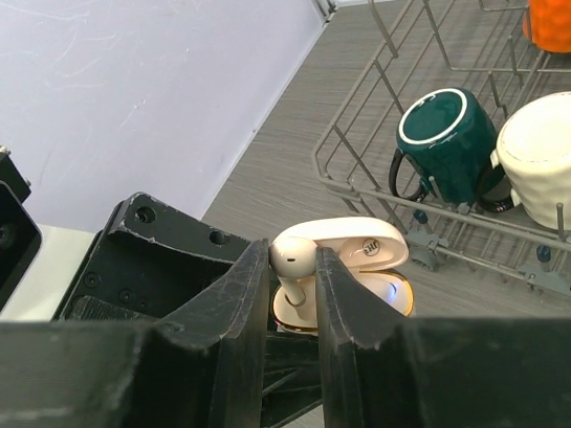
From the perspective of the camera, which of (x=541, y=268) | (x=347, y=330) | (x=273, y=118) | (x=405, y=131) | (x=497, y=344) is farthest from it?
(x=273, y=118)

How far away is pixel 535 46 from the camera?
1.472 ft

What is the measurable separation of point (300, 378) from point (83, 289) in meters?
0.090

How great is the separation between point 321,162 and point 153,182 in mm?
292

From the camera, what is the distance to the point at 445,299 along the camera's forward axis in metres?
0.411

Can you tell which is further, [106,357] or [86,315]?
[86,315]

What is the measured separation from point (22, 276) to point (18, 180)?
0.123 ft

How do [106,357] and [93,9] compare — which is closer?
[106,357]

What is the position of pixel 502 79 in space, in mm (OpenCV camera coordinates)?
(271, -169, 497)

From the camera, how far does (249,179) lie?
675mm

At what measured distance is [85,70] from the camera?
58.7 centimetres

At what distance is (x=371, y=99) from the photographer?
0.615 m

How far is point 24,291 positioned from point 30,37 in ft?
1.676

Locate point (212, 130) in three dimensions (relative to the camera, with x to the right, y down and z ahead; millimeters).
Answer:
(-134, -153, 753)

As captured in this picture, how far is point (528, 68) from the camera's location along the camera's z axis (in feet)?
1.588

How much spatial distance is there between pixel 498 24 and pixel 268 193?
0.401 m

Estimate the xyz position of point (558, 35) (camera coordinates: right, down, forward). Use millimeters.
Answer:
(289, -190, 418)

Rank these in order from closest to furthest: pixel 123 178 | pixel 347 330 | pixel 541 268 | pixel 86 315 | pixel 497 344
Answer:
pixel 497 344, pixel 347 330, pixel 86 315, pixel 541 268, pixel 123 178

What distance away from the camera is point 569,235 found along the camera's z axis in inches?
13.38

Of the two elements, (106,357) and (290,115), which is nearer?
(106,357)

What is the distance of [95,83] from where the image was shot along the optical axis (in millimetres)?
600

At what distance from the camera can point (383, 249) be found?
0.147 metres

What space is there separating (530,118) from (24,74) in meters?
0.590
